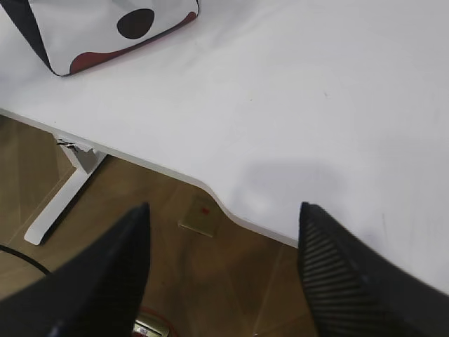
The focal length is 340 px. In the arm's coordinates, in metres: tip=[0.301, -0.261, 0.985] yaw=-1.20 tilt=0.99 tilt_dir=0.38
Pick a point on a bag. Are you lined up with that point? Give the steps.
Bag: at (75, 35)
Where the gripper would land if lowered vertically: (222, 312)
Offset right in the picture ≈ -0.179 m
Offset up in the picture ≈ 0.317 m
Picture right, in the arm's axes = (cos(yaw), sin(yaw)) = (cos(-1.20), sin(-1.20)) = (0.362, -0.932)
Picture up, in the arm's axes = (-sin(yaw), cos(yaw)) = (0.932, 0.362)
Move = offset right × picture right + offset up × picture up = -0.179 × (0.362, -0.932) + 0.317 × (0.932, 0.362) = (0.231, 0.282) m
Target = tip + move = (0.301, -0.261) + (0.231, 0.282) = (0.532, 0.021) m
Length of the move = √(0.231² + 0.282²) = 0.365 m
Lined up (within 0.02 m)? 0.365 ≥ 0.02, so no
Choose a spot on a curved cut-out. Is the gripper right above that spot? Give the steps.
Curved cut-out: at (135, 24)
Where the gripper would land if lowered vertically: (222, 312)
Offset right in the picture ≈ -0.114 m
Offset up in the picture ≈ 0.355 m
Picture right, in the arm's axes = (cos(yaw), sin(yaw)) = (cos(-1.20), sin(-1.20)) = (0.362, -0.932)
Picture up, in the arm's axes = (-sin(yaw), cos(yaw)) = (0.932, 0.362)
Move = offset right × picture right + offset up × picture up = -0.114 × (0.362, -0.932) + 0.355 × (0.932, 0.362) = (0.290, 0.235) m
Target = tip + move = (0.301, -0.261) + (0.290, 0.235) = (0.591, -0.026) m
Length of the move = √(0.290² + 0.235²) = 0.373 m
Lined up (within 0.02 m)? 0.373 ≥ 0.02, so no
